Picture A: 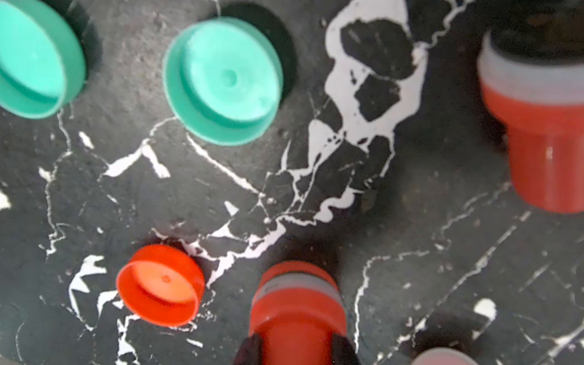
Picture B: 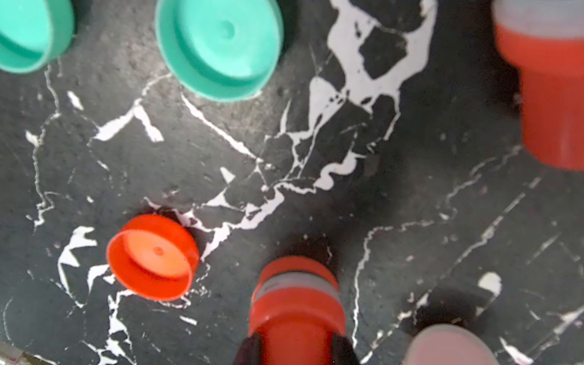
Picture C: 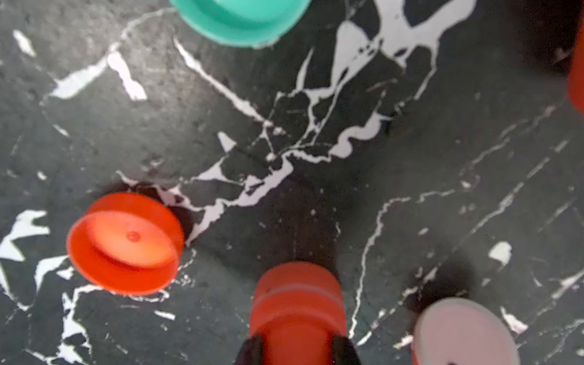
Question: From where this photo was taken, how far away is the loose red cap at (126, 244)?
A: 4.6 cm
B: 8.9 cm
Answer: B

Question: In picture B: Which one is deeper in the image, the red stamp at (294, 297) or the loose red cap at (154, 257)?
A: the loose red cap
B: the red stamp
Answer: A

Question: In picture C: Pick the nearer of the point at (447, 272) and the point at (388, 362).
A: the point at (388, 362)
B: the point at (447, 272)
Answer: B

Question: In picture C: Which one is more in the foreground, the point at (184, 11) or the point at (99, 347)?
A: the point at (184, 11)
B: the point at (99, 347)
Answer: A

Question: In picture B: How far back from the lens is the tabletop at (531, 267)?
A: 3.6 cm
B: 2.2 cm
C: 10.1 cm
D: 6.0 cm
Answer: C

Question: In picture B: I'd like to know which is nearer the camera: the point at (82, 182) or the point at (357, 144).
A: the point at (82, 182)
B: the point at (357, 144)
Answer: B

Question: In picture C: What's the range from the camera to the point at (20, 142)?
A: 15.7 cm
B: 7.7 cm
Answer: B

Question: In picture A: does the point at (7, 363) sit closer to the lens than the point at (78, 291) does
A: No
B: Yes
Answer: A

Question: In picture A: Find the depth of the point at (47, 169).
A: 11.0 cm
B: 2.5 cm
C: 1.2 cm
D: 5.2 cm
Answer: A

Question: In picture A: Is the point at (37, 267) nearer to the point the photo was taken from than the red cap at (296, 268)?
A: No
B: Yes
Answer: A

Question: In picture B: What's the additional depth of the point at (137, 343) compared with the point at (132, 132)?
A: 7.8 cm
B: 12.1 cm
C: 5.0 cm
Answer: C

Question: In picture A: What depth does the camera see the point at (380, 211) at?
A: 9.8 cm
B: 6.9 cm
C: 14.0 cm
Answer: A

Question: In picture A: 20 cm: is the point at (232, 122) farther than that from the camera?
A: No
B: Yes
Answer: A

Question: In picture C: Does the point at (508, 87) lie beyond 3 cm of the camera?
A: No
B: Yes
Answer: B

